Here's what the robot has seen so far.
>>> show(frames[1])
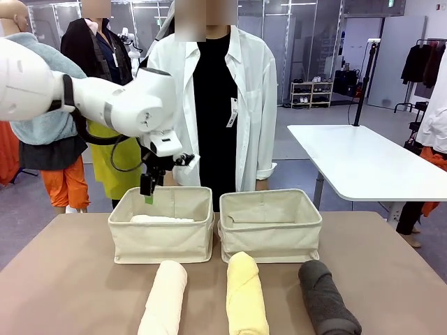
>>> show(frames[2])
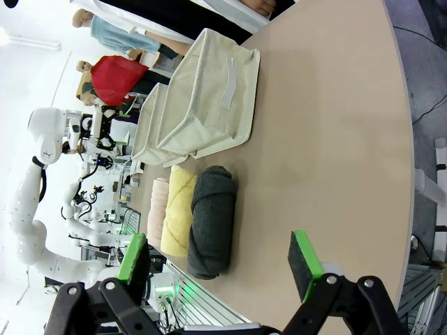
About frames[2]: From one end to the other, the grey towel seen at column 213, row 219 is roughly 21.7 centimetres.
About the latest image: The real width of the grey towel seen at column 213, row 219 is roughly 7.7 centimetres.
